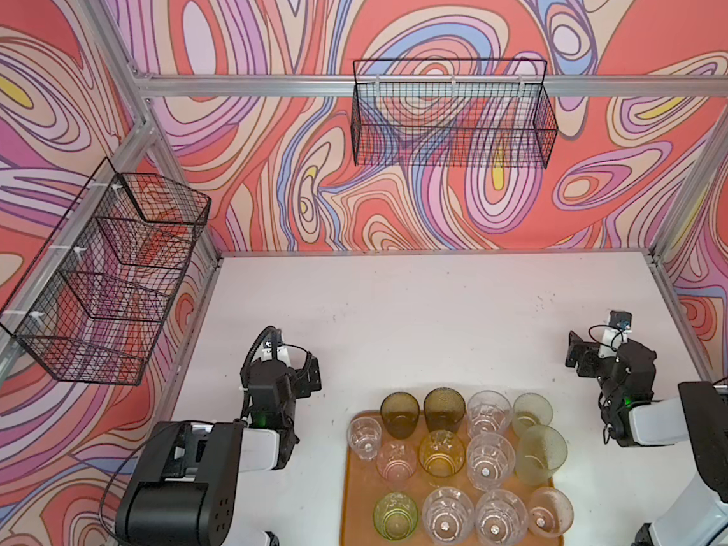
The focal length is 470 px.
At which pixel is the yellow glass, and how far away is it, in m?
(442, 454), 0.879 m
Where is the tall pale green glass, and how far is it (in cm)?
(541, 452), 87.6 cm
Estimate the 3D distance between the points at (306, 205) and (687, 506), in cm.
97.2
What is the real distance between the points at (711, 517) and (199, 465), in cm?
59.4
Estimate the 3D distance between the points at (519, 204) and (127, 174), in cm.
83.9
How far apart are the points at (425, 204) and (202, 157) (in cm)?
52.0
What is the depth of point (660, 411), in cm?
65.8
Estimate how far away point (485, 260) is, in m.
1.259
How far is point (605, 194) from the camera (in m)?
1.140
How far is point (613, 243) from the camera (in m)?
1.269
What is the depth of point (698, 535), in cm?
57.7
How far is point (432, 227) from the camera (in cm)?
122.0
